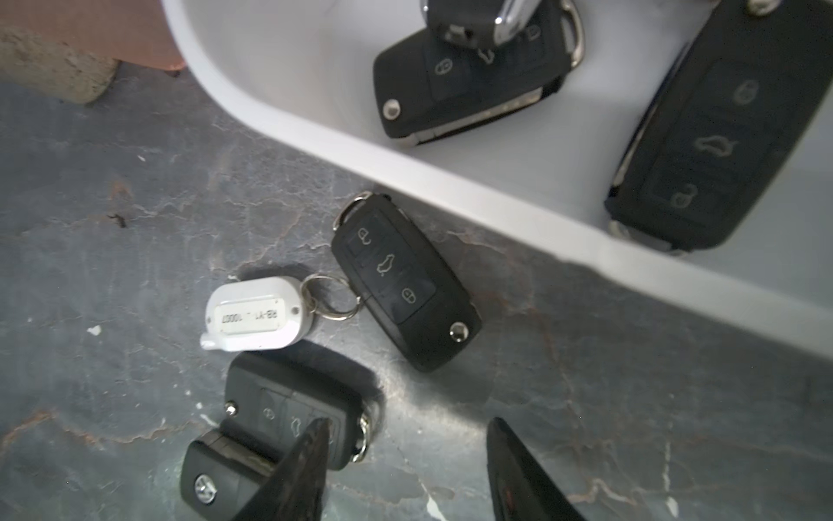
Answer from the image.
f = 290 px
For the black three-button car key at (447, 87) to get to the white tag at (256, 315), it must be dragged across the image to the left.
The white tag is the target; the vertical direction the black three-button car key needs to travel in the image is down.
